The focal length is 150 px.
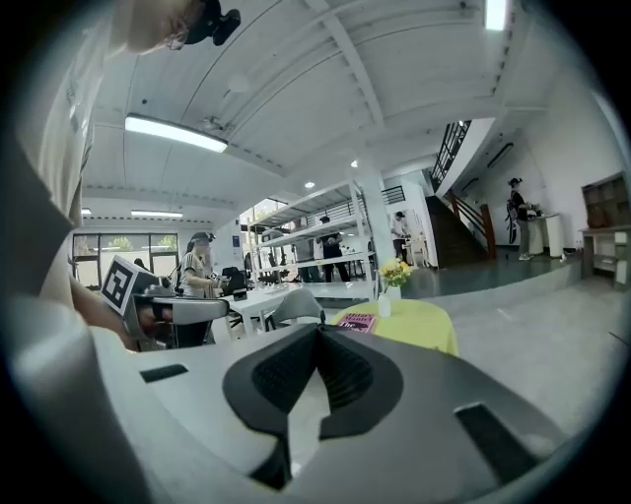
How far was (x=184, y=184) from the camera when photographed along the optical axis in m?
2.31

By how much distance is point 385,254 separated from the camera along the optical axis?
1.81m

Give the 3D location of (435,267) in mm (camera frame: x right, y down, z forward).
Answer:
(2940, 480, 3073)

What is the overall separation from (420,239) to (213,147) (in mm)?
4957

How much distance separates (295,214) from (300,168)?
874 mm

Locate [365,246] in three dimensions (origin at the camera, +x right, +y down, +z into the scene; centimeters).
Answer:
(51.5, -1.3, 150.5)

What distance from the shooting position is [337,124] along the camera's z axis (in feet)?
6.01

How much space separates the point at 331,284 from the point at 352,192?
1.36 m

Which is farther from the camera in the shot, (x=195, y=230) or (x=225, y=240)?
(x=225, y=240)

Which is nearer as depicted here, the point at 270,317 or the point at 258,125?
the point at 270,317

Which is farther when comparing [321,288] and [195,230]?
[195,230]

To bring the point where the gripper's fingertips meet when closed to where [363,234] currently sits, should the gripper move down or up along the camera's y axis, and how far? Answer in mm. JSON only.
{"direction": "up", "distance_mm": 191}

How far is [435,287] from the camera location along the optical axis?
197.1 centimetres

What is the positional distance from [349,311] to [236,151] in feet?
8.50

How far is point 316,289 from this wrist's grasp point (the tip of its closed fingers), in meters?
2.01

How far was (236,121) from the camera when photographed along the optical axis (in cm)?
142.5

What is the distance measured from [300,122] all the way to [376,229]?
6.013 feet

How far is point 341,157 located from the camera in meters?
2.30

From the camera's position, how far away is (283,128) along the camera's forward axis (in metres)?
1.77

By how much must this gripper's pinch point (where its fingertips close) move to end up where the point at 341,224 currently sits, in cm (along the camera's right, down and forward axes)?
(33.2, -34.4, 174.0)

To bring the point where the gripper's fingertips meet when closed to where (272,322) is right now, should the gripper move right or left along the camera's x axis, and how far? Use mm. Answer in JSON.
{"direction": "left", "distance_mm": 393}

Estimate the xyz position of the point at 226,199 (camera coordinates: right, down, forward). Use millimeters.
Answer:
(-2364, -1284, 3477)

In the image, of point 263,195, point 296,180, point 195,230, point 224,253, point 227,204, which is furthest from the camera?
point 224,253

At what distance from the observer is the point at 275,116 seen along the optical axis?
1.53m

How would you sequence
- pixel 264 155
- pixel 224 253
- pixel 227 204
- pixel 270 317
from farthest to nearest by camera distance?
pixel 224 253, pixel 227 204, pixel 264 155, pixel 270 317

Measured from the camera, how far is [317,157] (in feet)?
7.56

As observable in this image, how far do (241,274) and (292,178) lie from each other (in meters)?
2.22
